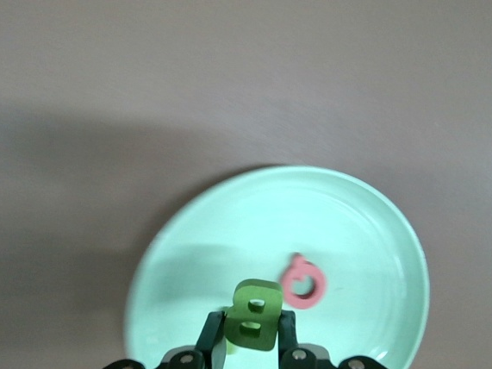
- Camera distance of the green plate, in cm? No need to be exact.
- about 23 cm
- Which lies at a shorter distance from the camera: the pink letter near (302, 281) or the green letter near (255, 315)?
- the green letter
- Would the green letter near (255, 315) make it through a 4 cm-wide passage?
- yes
